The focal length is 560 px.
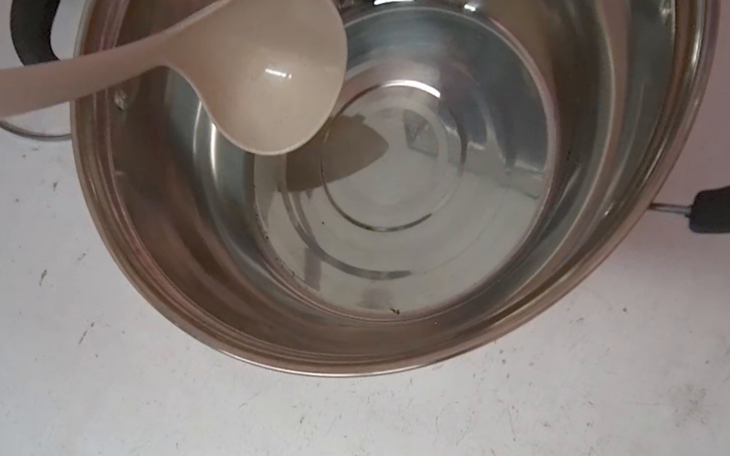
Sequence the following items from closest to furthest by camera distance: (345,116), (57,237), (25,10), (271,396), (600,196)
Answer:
(600,196) → (25,10) → (271,396) → (345,116) → (57,237)

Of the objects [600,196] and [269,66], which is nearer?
[600,196]

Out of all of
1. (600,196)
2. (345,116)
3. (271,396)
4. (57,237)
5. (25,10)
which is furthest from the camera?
(57,237)

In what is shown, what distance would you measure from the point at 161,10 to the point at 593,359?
0.934 feet

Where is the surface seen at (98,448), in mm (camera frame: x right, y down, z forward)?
(-179, 137, 344)

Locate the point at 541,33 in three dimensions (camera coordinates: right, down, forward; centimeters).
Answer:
(9.1, -9.2, 32.1)

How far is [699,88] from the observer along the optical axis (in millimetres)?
204

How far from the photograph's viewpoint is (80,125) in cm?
26.3

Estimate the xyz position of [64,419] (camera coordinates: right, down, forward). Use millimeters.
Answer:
(-207, 123, 355)

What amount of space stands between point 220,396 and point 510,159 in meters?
0.219

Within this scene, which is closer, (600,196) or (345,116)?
(600,196)

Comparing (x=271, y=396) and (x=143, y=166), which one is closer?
(x=143, y=166)

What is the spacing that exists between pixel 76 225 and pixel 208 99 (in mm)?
159

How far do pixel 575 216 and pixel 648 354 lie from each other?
0.312 ft

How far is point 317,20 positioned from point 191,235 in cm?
12.3

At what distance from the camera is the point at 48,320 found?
378 mm

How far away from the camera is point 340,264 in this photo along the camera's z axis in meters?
0.343

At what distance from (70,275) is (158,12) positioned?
0.186 meters

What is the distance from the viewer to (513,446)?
293mm

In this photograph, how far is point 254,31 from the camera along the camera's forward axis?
30.9 cm

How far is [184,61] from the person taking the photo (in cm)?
28.7

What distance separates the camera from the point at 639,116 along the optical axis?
235 millimetres

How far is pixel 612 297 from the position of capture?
11.94 inches
